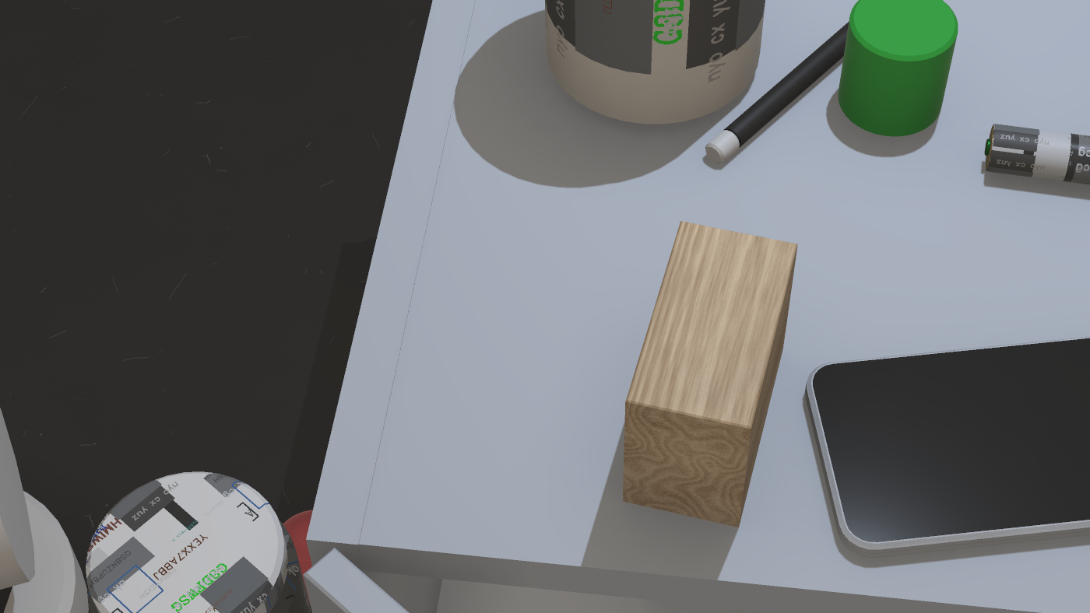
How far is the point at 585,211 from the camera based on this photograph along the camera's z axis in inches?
27.54

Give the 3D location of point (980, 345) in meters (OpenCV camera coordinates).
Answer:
(0.155, 0.014, 0.658)

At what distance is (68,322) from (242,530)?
291 millimetres

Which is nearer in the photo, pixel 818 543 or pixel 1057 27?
pixel 818 543

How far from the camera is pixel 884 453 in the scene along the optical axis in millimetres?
621

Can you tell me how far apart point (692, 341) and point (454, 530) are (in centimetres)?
10.4

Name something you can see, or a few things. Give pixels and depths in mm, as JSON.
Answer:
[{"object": "cylinder", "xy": [897, 64], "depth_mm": 688}, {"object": "block", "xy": [707, 373], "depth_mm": 580}]

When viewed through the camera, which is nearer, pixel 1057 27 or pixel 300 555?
pixel 1057 27

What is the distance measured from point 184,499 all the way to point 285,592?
53mm

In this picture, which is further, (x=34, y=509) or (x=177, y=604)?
(x=34, y=509)

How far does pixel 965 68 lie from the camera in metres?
0.74

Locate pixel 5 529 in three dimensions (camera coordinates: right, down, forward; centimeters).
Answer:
(-20.9, 8.7, 71.8)

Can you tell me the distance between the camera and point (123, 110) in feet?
3.39

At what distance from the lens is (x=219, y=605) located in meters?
0.68

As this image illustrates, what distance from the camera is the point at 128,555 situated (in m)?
0.69

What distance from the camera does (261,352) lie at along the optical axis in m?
0.93

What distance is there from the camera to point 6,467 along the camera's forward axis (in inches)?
30.19

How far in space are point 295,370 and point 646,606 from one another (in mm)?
223
